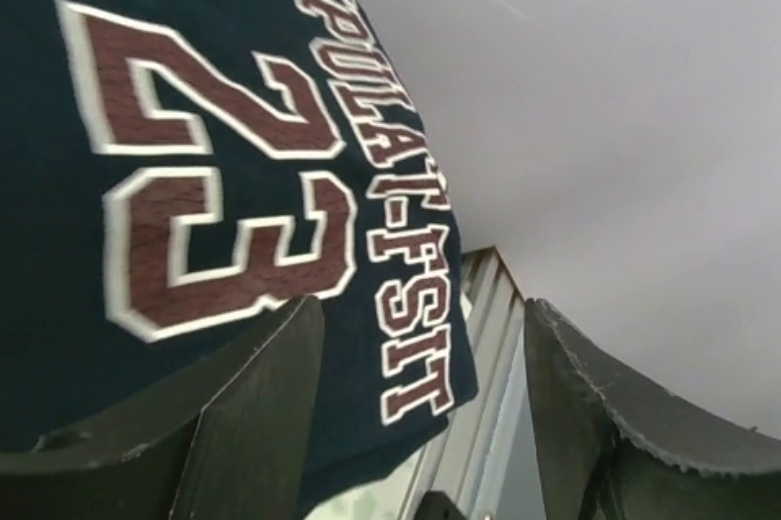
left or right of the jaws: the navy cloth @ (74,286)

Left

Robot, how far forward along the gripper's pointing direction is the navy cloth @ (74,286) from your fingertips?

3.1 cm

